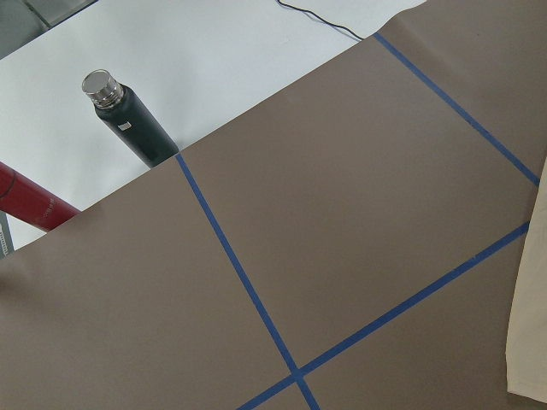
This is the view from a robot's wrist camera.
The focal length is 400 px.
The spot at pixel (254, 175) — depth?
A. 62cm B. 298cm C. 28cm D. 136cm
A
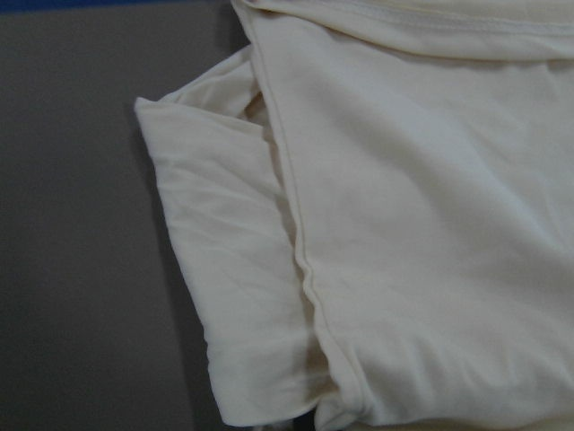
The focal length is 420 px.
The spot at pixel (15, 131) — depth?
A. 19cm B. 10cm
A
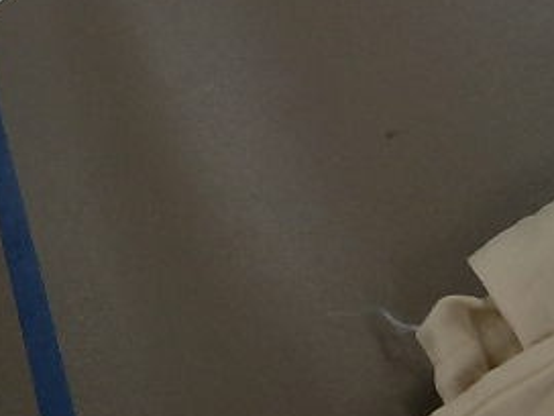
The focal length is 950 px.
The spot at pixel (70, 192) — depth?
A. 47cm B. 31cm
B
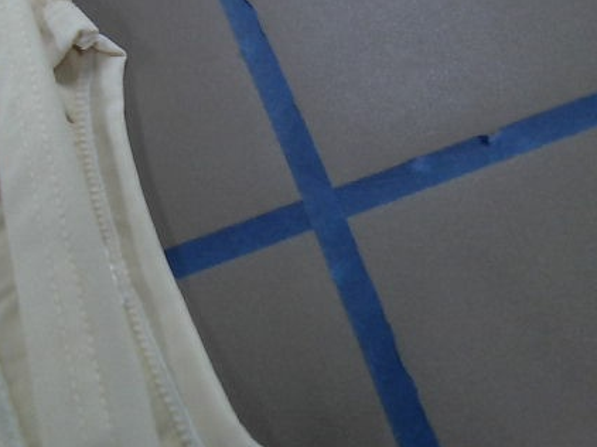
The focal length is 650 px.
The spot at pixel (403, 55) — depth?
A. 8cm B. 21cm C. 13cm
B
